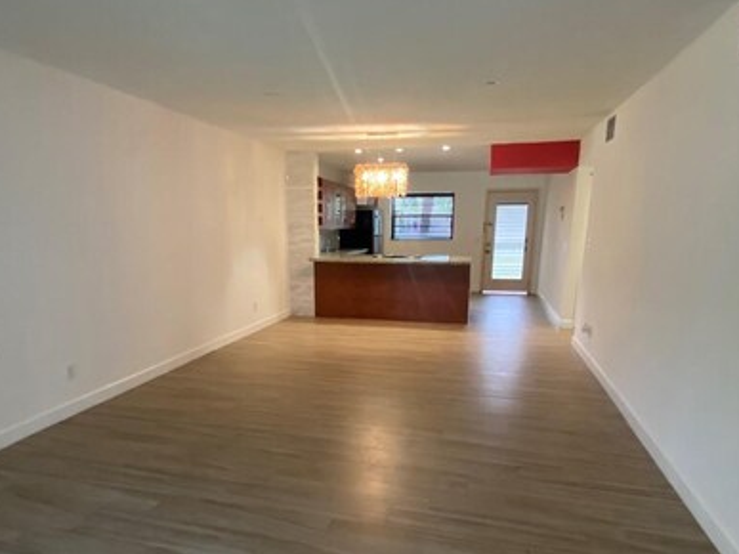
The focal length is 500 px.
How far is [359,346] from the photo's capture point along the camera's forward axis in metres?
5.77

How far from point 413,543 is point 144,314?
3.24m

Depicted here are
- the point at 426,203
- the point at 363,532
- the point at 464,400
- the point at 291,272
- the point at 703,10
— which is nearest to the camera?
the point at 363,532

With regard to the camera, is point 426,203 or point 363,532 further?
point 426,203

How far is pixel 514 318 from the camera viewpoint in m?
7.56

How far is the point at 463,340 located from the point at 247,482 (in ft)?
12.7

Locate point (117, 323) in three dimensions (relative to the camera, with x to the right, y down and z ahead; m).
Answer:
(-2.06, 0.41, 4.03)

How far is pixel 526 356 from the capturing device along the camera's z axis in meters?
5.37

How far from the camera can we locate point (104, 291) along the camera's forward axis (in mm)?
3875

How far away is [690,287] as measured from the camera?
276 cm

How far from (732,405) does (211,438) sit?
2.87 metres

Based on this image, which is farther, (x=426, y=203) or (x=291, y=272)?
(x=426, y=203)

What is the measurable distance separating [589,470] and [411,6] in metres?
2.61

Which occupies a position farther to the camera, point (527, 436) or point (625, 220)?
point (625, 220)

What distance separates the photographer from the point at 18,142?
3179 mm

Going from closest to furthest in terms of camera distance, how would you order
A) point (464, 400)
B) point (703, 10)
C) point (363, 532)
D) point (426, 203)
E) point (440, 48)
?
point (363, 532), point (703, 10), point (440, 48), point (464, 400), point (426, 203)

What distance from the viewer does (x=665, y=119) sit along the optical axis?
3453mm

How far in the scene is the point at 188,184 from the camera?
4.99 metres

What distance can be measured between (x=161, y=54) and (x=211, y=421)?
2.38m

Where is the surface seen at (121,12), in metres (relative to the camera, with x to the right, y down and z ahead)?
(-1.20, -1.24, 2.59)

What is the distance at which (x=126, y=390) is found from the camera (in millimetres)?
4090

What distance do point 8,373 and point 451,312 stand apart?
5.35 metres

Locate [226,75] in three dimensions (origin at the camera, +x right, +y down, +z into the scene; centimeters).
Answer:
(-98, -133, 362)
